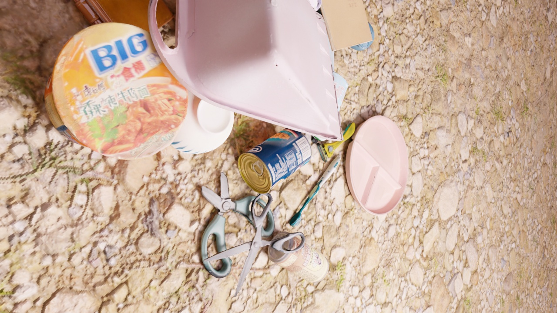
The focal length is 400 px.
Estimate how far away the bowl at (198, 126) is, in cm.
59.0
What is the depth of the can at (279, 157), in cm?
68.1
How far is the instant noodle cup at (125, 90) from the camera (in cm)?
48.0
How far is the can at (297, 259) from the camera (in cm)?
72.9
